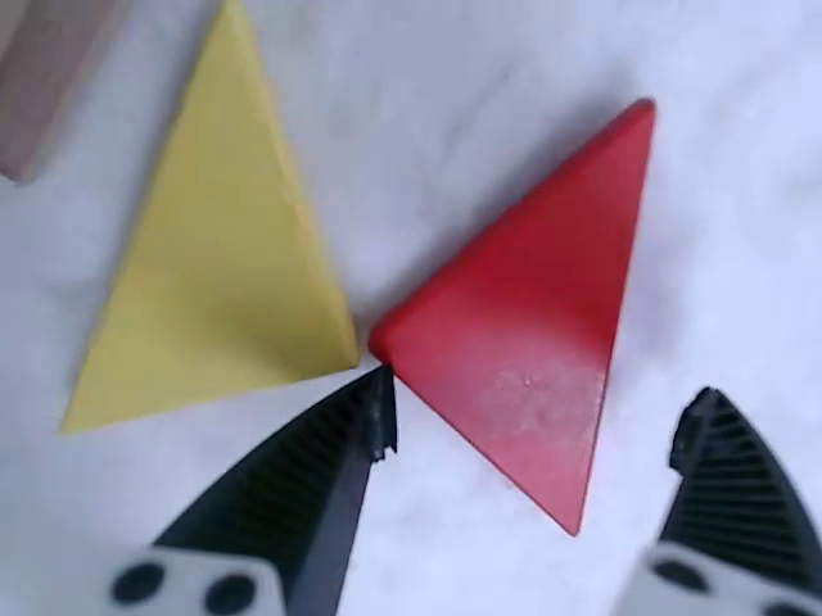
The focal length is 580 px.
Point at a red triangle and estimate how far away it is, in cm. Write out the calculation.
Pixel: (528, 335)
Edge pixels: (425, 282), (618, 319)
Apparent size = √((618 − 425)² + (319 − 282)²) = 197 px
Physical size ≈ 3.8 cm
Depth = focal length × physical size / apparent size = 580 × 3.8 / 197 = 11.2 cm
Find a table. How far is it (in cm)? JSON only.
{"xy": [721, 153], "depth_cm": 10.6}
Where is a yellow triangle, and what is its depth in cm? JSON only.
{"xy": [212, 270], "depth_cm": 11.1}
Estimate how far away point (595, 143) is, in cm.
10.3
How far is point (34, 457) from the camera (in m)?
0.14
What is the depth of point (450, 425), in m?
0.12
